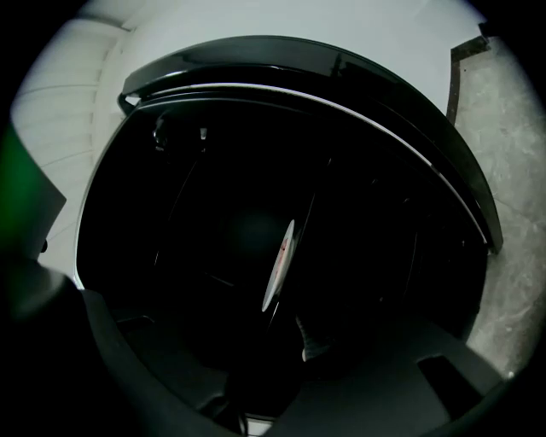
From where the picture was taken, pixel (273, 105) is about 108 mm away.
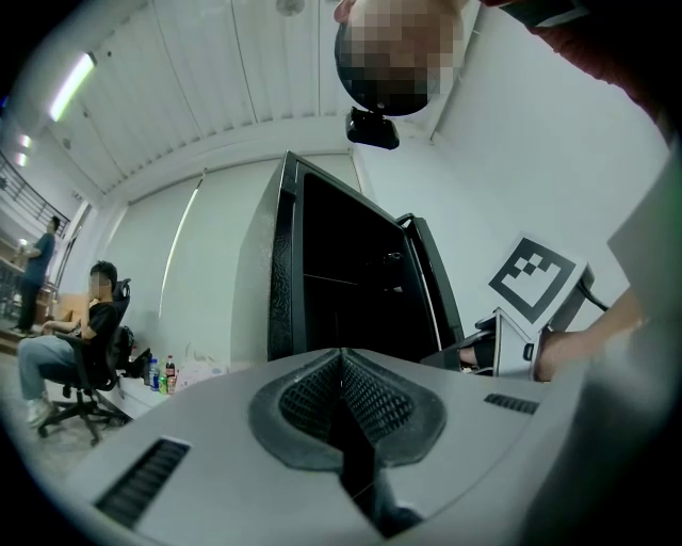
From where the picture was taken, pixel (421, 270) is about 382 mm away.
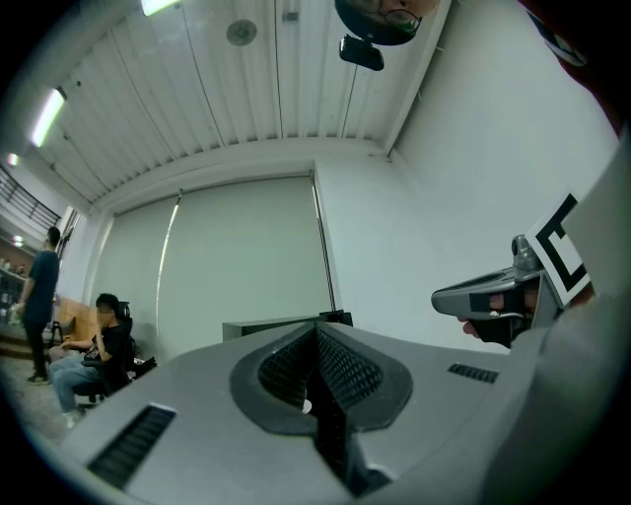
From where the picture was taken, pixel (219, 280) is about 1290 mm away.
